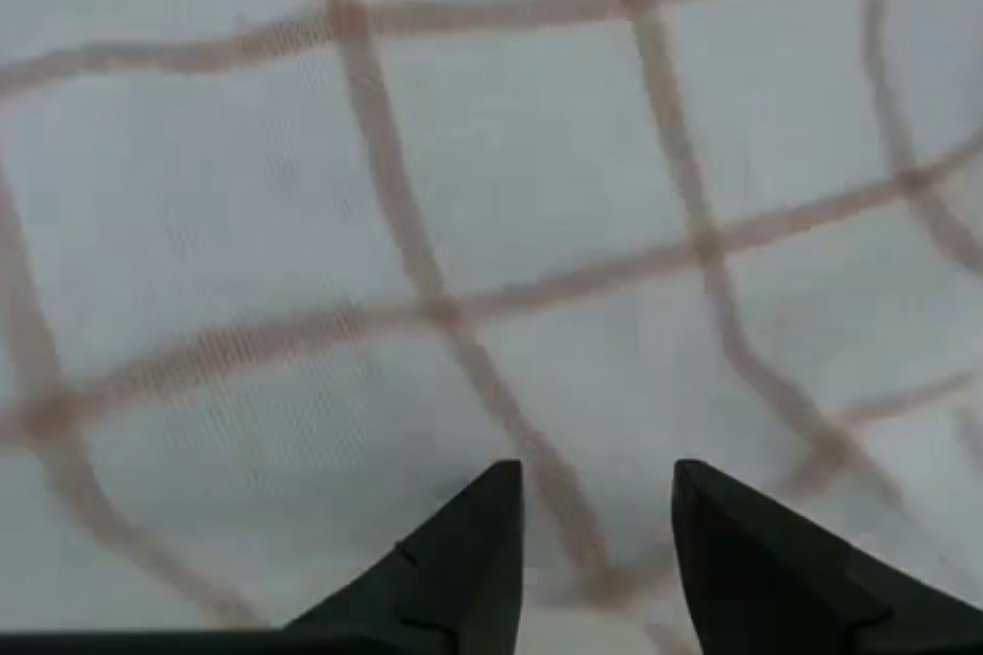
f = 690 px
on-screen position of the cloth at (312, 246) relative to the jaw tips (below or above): above
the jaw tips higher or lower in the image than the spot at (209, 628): higher
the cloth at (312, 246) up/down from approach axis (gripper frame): up: 0.04 meters
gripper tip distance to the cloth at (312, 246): 0.07 meters
